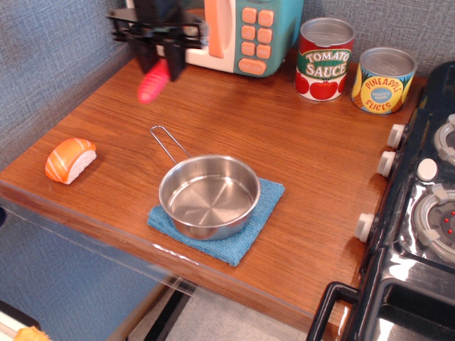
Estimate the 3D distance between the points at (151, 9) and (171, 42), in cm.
3.4
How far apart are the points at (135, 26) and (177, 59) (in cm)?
5.3
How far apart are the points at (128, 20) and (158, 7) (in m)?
0.039
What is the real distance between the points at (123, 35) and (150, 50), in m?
0.030
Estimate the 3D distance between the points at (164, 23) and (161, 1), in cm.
1.9
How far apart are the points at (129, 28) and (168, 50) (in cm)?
5.4
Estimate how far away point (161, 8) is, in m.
0.399
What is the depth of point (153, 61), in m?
0.459
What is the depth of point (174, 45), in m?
0.413
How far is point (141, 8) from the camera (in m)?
0.397
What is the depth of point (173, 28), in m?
0.416
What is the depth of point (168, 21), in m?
0.405
